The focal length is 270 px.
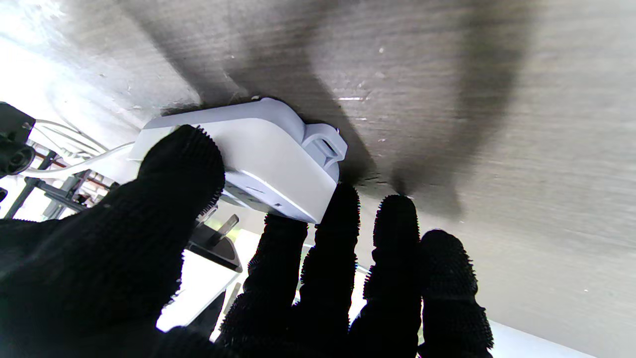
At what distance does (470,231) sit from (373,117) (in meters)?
0.084

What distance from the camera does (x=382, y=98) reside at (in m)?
0.071

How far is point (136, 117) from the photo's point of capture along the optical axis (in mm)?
176

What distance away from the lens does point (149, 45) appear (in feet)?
0.303

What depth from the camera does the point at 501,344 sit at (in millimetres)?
369

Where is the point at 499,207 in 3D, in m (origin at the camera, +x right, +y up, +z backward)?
(0.068, -0.006, -0.097)

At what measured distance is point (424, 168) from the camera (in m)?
0.094

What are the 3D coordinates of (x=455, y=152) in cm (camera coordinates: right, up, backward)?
(4.2, 1.1, -7.9)

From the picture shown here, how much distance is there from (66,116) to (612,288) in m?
0.422

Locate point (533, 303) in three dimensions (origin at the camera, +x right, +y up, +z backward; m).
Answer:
(0.165, -0.084, -0.199)

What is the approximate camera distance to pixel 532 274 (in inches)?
5.77

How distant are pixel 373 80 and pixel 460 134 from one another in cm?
2.7

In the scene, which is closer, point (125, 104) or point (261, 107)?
point (261, 107)

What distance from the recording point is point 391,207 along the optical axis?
0.117m

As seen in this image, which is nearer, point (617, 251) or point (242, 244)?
point (617, 251)

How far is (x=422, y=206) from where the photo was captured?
123 mm

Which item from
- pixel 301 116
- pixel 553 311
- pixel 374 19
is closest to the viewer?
pixel 374 19

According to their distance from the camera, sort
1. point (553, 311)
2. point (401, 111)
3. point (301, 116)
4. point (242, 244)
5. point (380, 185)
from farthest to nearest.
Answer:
point (242, 244), point (553, 311), point (380, 185), point (301, 116), point (401, 111)

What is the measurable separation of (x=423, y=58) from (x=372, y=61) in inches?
0.43

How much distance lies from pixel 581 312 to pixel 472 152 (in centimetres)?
18.3

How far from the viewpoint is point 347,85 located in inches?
2.83

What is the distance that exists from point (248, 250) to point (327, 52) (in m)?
0.622

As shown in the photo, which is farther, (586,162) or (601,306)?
(601,306)
